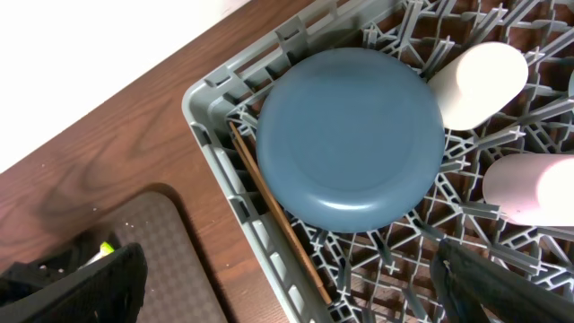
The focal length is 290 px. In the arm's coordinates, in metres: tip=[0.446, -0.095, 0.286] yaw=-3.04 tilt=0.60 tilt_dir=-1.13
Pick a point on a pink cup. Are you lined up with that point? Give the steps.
Pink cup: at (529, 178)
Spot straight below the gripper: (330, 222)
Gap right in the picture ≈ 0.172 m
Gap up in the picture ≈ 0.040 m
Picture right, in the arm's axes = (cos(yaw), sin(yaw)) = (cos(-3.04), sin(-3.04)) = (-0.995, -0.101)
Picture up, in the arm's axes = (-sin(yaw), cos(yaw)) = (0.101, -0.995)
Move = gap right × picture right + gap up × picture up = 0.172 × (-0.995, -0.101) + 0.040 × (0.101, -0.995) = (-0.167, -0.057) m
New position = tip + move = (0.446, -0.095) + (-0.167, -0.057) = (0.279, -0.152) m
Length of the move = √((-0.167)² + (-0.057)²) = 0.176 m
Lined up (within 0.02 m)? 0.176 ≥ 0.02, so no
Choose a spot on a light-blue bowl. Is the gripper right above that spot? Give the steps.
Light-blue bowl: at (352, 131)
Spot straight below the gripper: (330, 222)
Gap right in the picture ≈ 0.023 m
Gap up in the picture ≈ 0.085 m
Picture right, in the arm's axes = (cos(yaw), sin(yaw)) = (cos(-3.04), sin(-3.04)) = (-0.995, -0.101)
Picture up, in the arm's axes = (-sin(yaw), cos(yaw)) = (0.101, -0.995)
Move = gap right × picture right + gap up × picture up = 0.023 × (-0.995, -0.101) + 0.085 × (0.101, -0.995) = (-0.014, -0.087) m
New position = tip + move = (0.446, -0.095) + (-0.014, -0.087) = (0.432, -0.182) m
Length of the move = √((-0.014)² + (-0.087)²) = 0.088 m
Lined up (within 0.02 m)? 0.088 ≥ 0.02, so no
